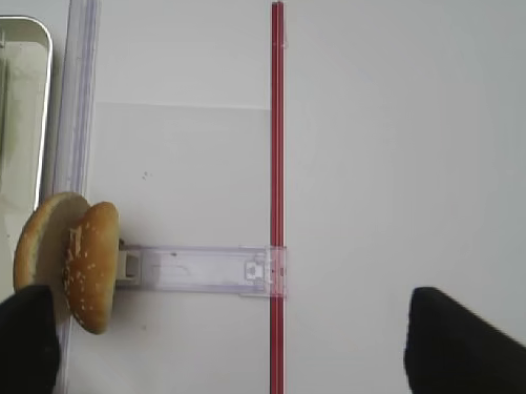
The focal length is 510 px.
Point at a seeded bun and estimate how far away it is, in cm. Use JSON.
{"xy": [90, 269], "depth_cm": 32.2}
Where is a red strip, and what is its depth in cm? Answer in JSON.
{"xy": [277, 6], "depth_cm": 44.8}
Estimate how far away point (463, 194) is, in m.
0.407
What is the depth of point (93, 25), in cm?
45.0
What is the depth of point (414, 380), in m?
0.114
